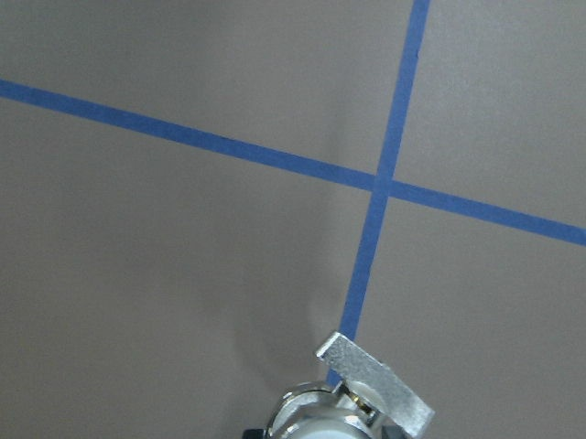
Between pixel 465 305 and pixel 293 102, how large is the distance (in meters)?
0.15

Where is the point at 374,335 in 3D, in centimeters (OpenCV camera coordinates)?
(4.6, 6.4, 24.0)

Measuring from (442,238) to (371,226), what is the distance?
0.04 meters

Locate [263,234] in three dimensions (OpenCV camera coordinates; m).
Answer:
(-0.017, 0.008, 0.242)

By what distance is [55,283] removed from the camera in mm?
235

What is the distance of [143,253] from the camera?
0.782 ft

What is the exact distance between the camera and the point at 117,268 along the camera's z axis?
237 millimetres

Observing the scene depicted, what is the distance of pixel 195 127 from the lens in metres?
0.24

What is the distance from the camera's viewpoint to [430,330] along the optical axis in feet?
0.79

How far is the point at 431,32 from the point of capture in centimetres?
25.6

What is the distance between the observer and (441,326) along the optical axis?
24.2 cm

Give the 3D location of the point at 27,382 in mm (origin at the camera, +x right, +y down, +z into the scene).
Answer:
(-144, 88, 230)

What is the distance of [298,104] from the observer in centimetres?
24.9

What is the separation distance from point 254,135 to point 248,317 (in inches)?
4.10

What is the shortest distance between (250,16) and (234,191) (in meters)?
0.10

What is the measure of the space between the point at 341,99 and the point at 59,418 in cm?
23.8

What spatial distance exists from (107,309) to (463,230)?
0.679ft

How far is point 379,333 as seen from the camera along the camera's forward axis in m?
0.24
